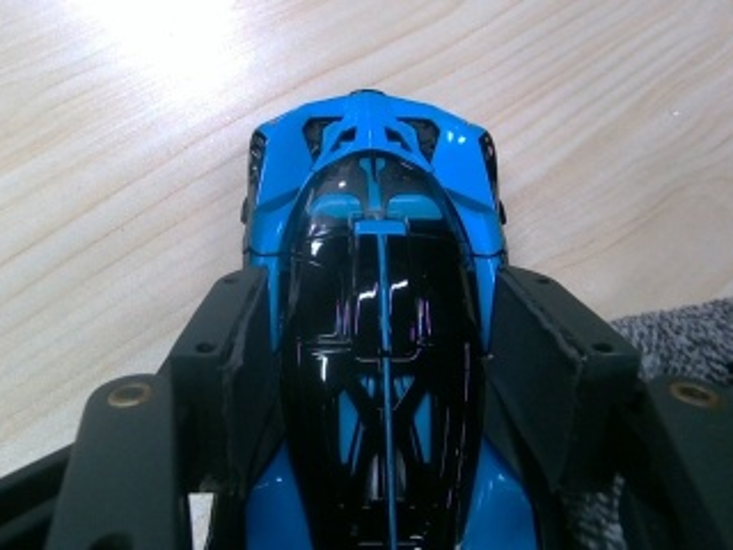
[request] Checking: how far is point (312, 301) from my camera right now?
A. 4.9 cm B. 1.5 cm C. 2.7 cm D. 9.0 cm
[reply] D
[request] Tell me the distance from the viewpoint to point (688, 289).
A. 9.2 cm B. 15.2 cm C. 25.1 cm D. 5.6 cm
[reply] B
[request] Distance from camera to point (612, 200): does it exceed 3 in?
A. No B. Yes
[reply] B
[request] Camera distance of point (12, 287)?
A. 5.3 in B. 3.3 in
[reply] A
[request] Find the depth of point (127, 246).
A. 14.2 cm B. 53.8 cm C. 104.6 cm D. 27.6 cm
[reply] A
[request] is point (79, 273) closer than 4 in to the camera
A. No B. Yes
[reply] A
